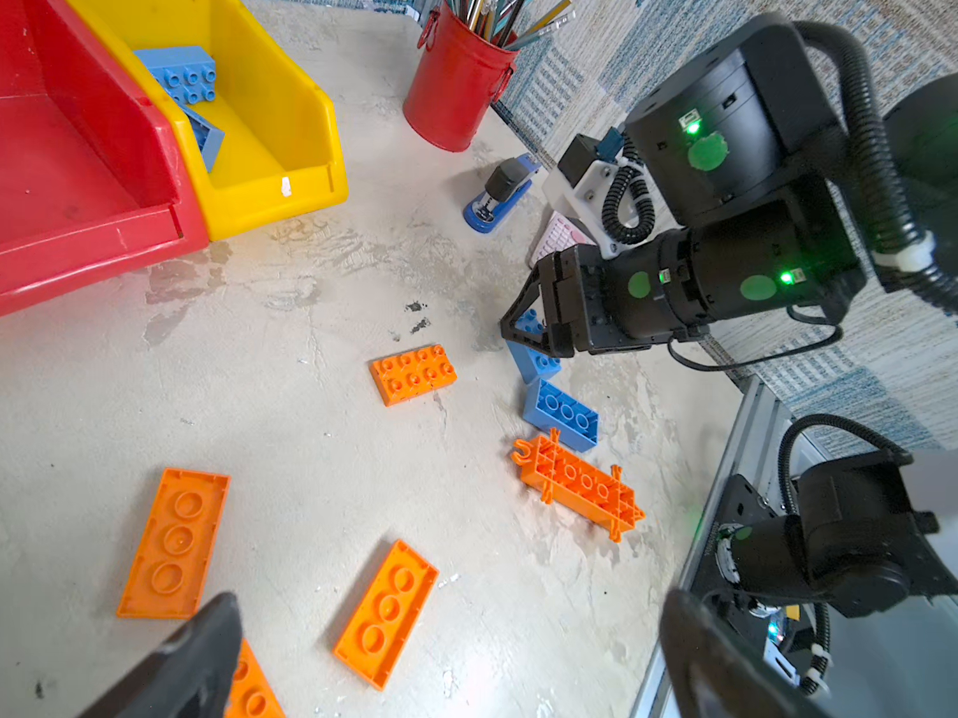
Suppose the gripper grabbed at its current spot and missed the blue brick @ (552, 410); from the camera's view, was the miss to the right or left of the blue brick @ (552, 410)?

left

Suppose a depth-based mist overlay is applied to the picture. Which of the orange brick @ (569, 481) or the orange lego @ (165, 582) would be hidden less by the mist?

the orange lego

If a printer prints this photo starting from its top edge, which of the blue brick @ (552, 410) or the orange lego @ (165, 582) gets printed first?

the blue brick

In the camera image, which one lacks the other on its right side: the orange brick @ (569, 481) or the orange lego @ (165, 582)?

the orange brick

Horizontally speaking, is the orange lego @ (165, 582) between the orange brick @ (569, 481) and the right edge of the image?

no

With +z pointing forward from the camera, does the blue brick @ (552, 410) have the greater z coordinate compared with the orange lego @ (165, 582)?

yes

